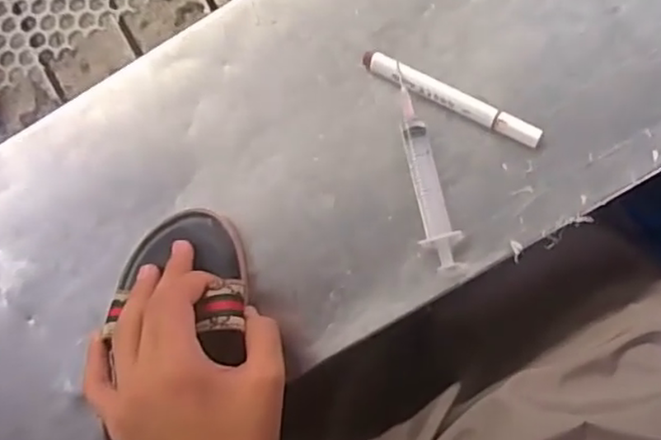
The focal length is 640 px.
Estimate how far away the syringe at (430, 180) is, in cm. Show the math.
Opposite edges: (408, 86), (443, 273)
True size across the view ~ 12.3 cm
Apparent size = sqrt((443 - 408)**2 + (273 - 86)**2) = 190 px
Depth = focal length * true size / apparent size = 640 * 12.3 / 190 = 41.4 cm
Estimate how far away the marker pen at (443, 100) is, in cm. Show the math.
Opposite edges: (364, 57), (541, 141)
True size across the view ~ 12.8 cm
Apparent size = sqrt((541 - 364)**2 + (141 - 57)**2) = 196 px
Depth = focal length * true size / apparent size = 640 * 12.8 / 196 = 41.8 cm
